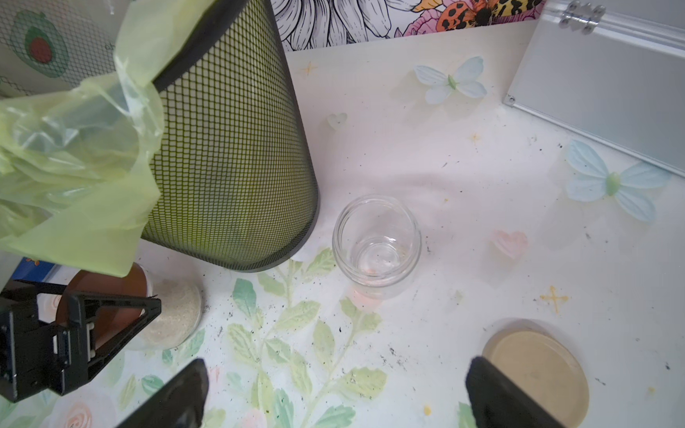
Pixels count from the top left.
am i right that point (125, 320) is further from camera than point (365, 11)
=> no
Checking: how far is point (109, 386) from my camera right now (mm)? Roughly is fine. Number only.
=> 323
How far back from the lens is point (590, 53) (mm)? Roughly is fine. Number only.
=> 288
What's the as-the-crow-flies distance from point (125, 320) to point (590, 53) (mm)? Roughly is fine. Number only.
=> 535
